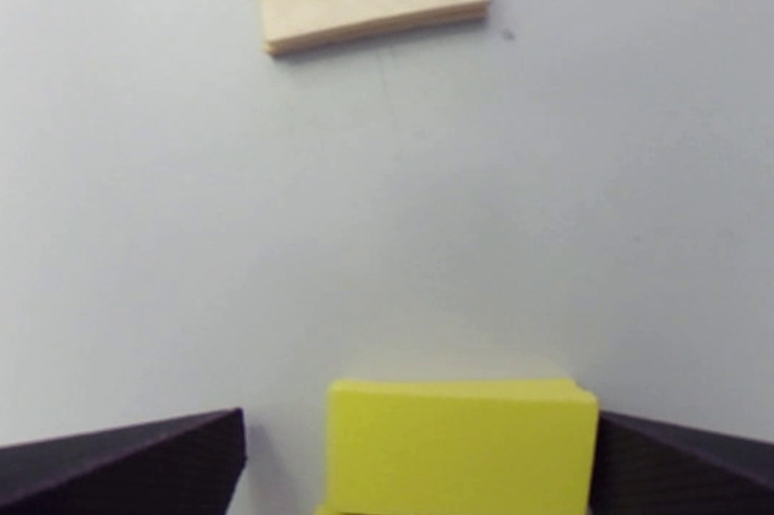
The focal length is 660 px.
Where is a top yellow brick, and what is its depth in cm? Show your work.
Location: (462, 459)
Edges: (326, 452), (594, 452)
Apparent size = 594 - 326 = 268 px
Physical size ≈ 4.2 cm
Distance = focal length * physical size / apparent size = 660 * 4.2 / 268 = 10.3 cm
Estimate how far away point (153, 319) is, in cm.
11.8
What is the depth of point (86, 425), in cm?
12.0
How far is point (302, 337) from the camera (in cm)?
11.6
